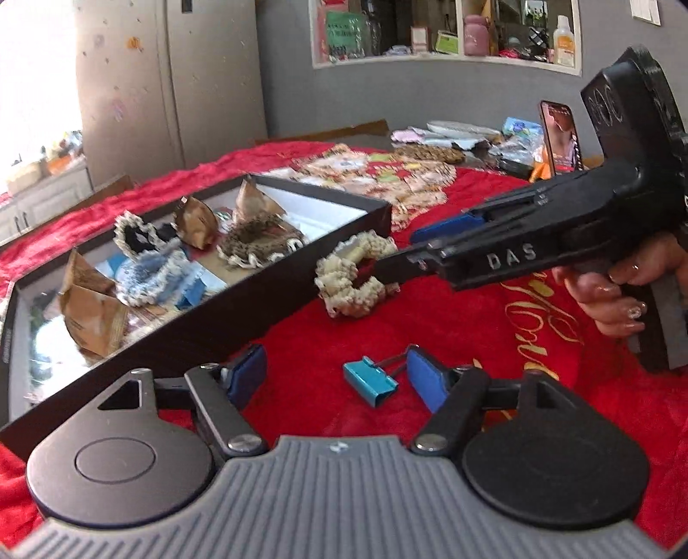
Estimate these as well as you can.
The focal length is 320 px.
Q1. Find a teal binder clip and give the pixel. Not visible? Then just say "can't see it".
A1. (370, 381)

Q2. Let me know the depth of the scrunchie located at (344, 280). (Unit: mm) Just the number. Not visible? Then just say "can't see it".
A2. 192

Q3. hey which is further back, the spot at (197, 355) or the spot at (346, 27)
A3. spot at (346, 27)

